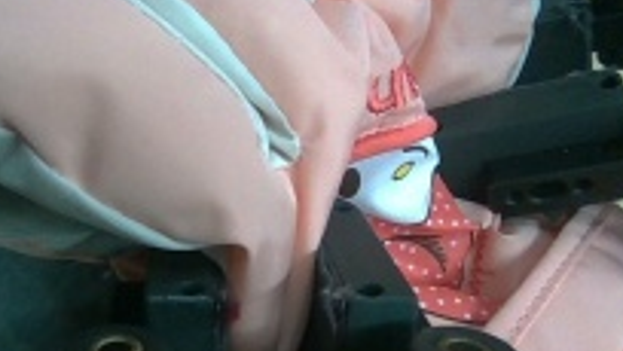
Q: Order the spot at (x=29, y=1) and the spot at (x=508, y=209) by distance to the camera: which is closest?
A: the spot at (x=29, y=1)
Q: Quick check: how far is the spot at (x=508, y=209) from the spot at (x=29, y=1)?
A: ~3.0 in
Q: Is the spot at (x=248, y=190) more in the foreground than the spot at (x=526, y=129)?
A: yes
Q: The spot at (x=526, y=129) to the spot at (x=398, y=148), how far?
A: ~0.7 in
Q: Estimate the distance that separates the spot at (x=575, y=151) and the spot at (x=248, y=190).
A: ~2.0 in
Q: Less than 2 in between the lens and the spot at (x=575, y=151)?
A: no
